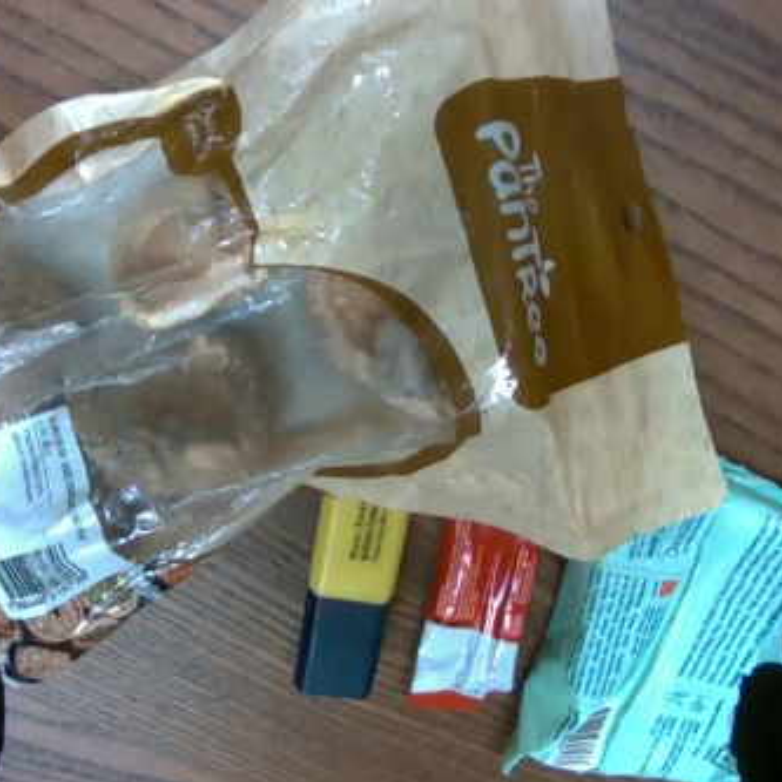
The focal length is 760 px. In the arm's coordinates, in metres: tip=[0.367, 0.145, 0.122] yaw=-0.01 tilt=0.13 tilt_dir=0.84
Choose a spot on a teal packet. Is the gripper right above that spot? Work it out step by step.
Teal packet: at (696, 607)
Spot straight below the gripper: (342, 447)
Offset right in the image ≈ 0.100 m
Offset up in the image ≈ -0.055 m
Image right, in the arm's axes = (cos(yaw), sin(yaw)) = (cos(-0.01), sin(-0.01)) = (1.000, -0.010)
Image up, in the arm's axes = (-sin(yaw), cos(yaw)) = (0.010, 1.000)
Move = offset right × image right + offset up × image up = 0.100 × (1.000, -0.010) + (-0.055) × (0.010, 1.000) = (0.099, -0.056) m
Goal = tip + move = (0.367, 0.145) + (0.099, -0.056) = (0.466, 0.089) m
Length of the move = √(0.099² + (-0.056)²) = 0.114 m
Lined up (within 0.02 m)? 0.114 ≥ 0.02, so no
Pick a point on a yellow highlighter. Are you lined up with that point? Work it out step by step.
Yellow highlighter: at (362, 529)
Spot straight below the gripper: (342, 447)
Offset right in the image ≈ 0.006 m
Offset up in the image ≈ -0.034 m
Image right, in the arm's axes = (cos(yaw), sin(yaw)) = (cos(-0.01), sin(-0.01)) = (1.000, -0.010)
Image up, in the arm's axes = (-sin(yaw), cos(yaw)) = (0.010, 1.000)
Move = offset right × image right + offset up × image up = 0.006 × (1.000, -0.010) + (-0.034) × (0.010, 1.000) = (0.006, -0.034) m
Goal = tip + move = (0.367, 0.145) + (0.006, -0.034) = (0.373, 0.111) m
Length of the move = √(0.006² + (-0.034)²) = 0.035 m
Lined up (within 0.02 m)? 0.035 ≥ 0.02, so no
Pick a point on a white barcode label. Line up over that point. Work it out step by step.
White barcode label: at (12, 477)
Spot straight below the gripper: (342, 447)
Offset right in the image ≈ -0.079 m
Offset up in the image ≈ -0.009 m
Image right, in the arm's axes = (cos(yaw), sin(yaw)) = (cos(-0.01), sin(-0.01)) = (1.000, -0.010)
Image up, in the arm's axes = (-sin(yaw), cos(yaw)) = (0.010, 1.000)
Move = offset right × image right + offset up × image up = -0.079 × (1.000, -0.010) + (-0.009) × (0.010, 1.000) = (-0.079, -0.008) m
Goal = tip + move = (0.367, 0.145) + (-0.079, -0.008) = (0.288, 0.137) m
Length of the move = √((-0.079)² + (-0.008)²) = 0.079 m
Already lined up (within 0.02 m)? 0.079 ≥ 0.02, so no
